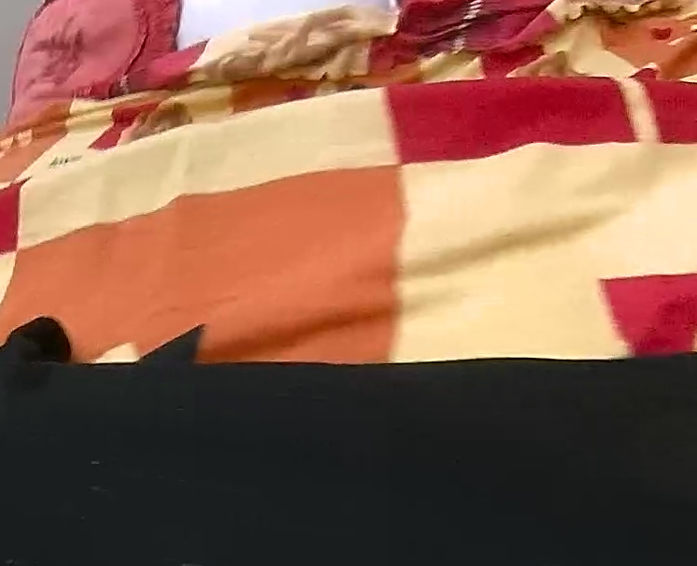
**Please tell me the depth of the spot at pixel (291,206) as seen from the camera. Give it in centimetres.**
28.1cm

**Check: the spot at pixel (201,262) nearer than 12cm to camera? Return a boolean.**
false

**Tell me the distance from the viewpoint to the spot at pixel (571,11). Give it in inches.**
26.0in

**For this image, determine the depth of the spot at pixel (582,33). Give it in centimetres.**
67.4cm

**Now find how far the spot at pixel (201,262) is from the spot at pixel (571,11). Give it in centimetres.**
63.7cm

